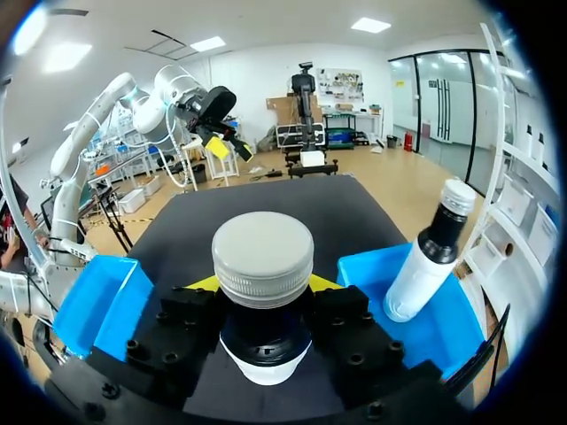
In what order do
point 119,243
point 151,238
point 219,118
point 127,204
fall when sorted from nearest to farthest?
point 219,118 → point 151,238 → point 119,243 → point 127,204

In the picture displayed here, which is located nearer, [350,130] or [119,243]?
[119,243]

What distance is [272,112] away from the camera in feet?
12.239

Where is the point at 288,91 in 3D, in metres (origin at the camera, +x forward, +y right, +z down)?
(3.499, 0.337, -2.504)

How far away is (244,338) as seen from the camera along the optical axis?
0.077 metres

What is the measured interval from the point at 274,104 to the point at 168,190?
2.571 m

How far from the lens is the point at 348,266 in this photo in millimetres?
237

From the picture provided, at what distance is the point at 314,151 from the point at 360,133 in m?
2.185

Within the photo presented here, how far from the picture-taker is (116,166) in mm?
2087

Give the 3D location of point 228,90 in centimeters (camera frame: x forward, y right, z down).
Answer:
(32.1, -9.1, -23.7)

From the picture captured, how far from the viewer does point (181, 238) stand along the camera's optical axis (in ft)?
1.402

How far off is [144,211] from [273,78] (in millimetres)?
3557

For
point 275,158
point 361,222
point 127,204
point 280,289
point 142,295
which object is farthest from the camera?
point 275,158

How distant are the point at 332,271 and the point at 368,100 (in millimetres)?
4707

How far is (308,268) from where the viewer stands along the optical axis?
0.252 feet

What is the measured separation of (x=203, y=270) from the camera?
335 millimetres

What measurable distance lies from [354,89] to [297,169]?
291.0cm

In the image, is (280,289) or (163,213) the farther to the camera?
(163,213)

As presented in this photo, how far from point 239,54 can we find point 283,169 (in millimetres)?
2901

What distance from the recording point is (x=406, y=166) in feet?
8.297

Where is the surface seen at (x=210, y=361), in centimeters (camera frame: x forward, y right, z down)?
(17.9, -8.5, 21.1)

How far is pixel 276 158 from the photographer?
334.9cm

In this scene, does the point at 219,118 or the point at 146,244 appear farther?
the point at 146,244
